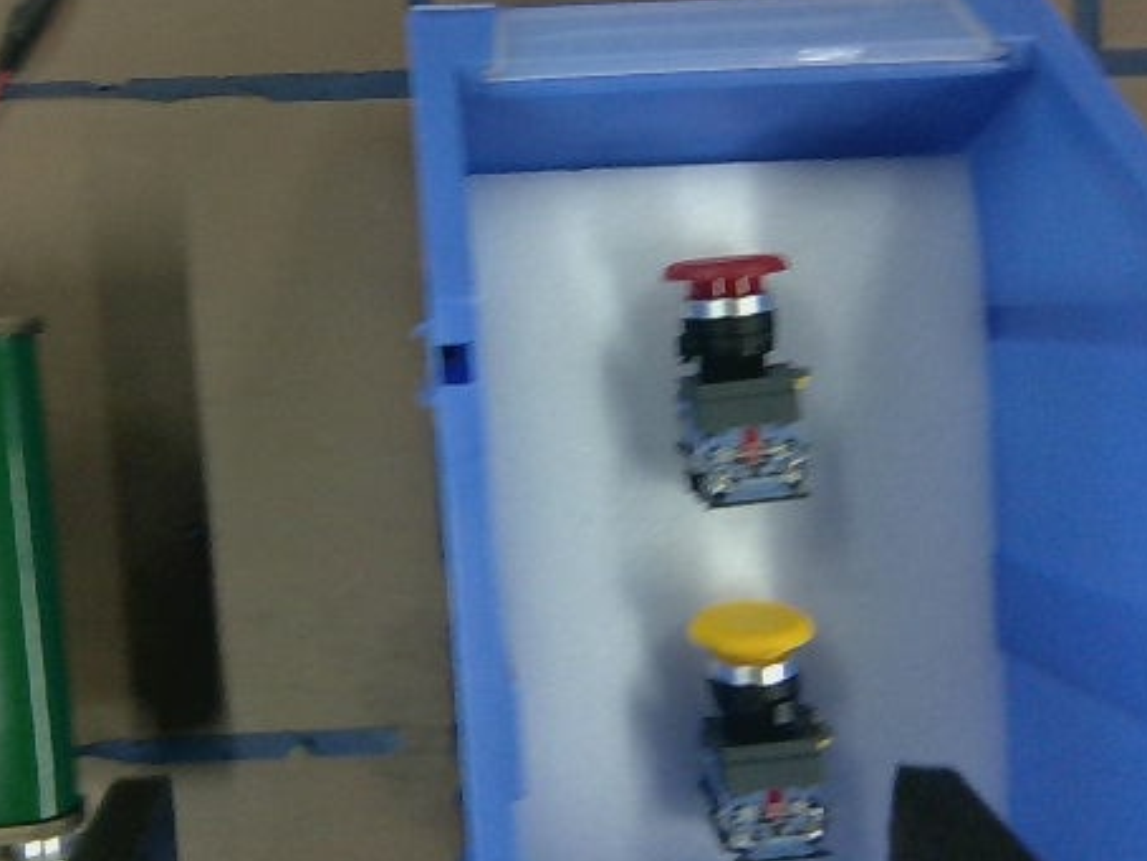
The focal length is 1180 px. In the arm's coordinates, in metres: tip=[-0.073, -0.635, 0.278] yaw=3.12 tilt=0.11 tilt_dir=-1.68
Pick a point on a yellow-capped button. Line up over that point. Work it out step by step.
Yellow-capped button: at (754, 720)
Spot straight below the gripper: (482, 589)
Gap right in the image ~ 0.090 m
Gap up in the image ~ -0.059 m
Image right, in the arm's axes = (cos(yaw), sin(yaw)) = (cos(3.12), sin(3.12)) = (-1.000, 0.022)
Image up, in the arm's axes = (-sin(yaw), cos(yaw)) = (-0.022, -1.000)
Move = gap right * image right + gap up * image up = 0.090 * (-1.000, 0.022) + (-0.059) * (-0.022, -1.000) = (-0.089, 0.061) m
Goal = tip + move = (-0.073, -0.635) + (-0.089, 0.061) = (-0.162, -0.574) m
Distance to move = sqrt((-0.089)**2 + 0.061**2) = 0.108 m
Lined up before moving (within 0.02 m)? 0.108 >= 0.02, so no
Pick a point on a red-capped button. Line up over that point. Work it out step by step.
Red-capped button: at (738, 377)
Spot straight below the gripper: (482, 589)
Gap right in the image ~ 0.087 m
Gap up in the image ~ 0.054 m
Image right, in the arm's axes = (cos(yaw), sin(yaw)) = (cos(3.12), sin(3.12)) = (-1.000, 0.022)
Image up, in the arm's axes = (-sin(yaw), cos(yaw)) = (-0.022, -1.000)
Move = gap right * image right + gap up * image up = 0.087 * (-1.000, 0.022) + 0.054 * (-0.022, -1.000) = (-0.088, -0.052) m
Goal = tip + move = (-0.073, -0.635) + (-0.088, -0.052) = (-0.161, -0.687) m
Distance to move = sqrt((-0.088)**2 + (-0.052)**2) = 0.102 m
Lined up before moving (within 0.02 m)? 0.102 >= 0.02, so no
